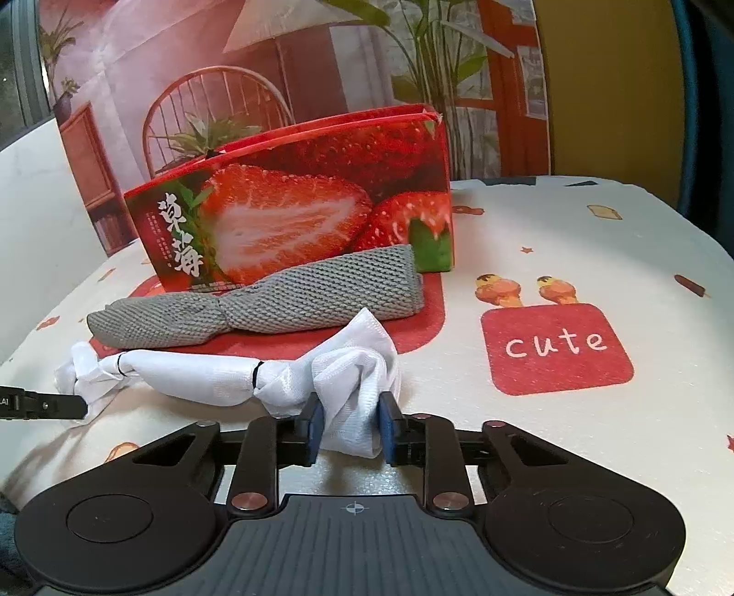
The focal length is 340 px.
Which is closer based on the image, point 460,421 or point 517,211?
point 460,421

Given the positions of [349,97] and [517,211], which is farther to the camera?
[349,97]

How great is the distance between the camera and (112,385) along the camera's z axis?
0.697 feet

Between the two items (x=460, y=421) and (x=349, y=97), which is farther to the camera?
(x=349, y=97)

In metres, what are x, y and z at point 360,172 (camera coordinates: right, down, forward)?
(0.008, -0.110, 0.238)

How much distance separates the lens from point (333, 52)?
50.5 cm

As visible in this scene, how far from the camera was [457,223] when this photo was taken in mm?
356

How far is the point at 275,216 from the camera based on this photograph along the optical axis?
0.893 ft

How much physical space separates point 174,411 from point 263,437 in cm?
16.0

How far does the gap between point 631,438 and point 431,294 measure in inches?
7.00

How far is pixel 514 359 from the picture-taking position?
0.187m

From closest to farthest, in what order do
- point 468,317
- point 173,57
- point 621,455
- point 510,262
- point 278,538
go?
point 278,538 < point 621,455 < point 468,317 < point 510,262 < point 173,57

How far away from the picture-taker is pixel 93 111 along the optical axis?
0.602 m

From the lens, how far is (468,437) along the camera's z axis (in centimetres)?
8.7

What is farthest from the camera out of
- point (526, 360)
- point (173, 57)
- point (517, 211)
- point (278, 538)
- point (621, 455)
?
point (173, 57)

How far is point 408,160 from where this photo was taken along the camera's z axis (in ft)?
0.739

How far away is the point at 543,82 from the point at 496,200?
35.1 centimetres

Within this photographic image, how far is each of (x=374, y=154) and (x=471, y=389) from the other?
172 mm

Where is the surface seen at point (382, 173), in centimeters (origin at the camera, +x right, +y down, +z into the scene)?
(2.4, -10.8, 23.6)

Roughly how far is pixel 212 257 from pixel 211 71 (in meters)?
0.554

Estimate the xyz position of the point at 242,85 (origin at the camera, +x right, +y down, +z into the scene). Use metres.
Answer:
(-0.222, -0.489, 0.565)

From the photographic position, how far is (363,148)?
8.90 inches

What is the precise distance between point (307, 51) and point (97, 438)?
694mm
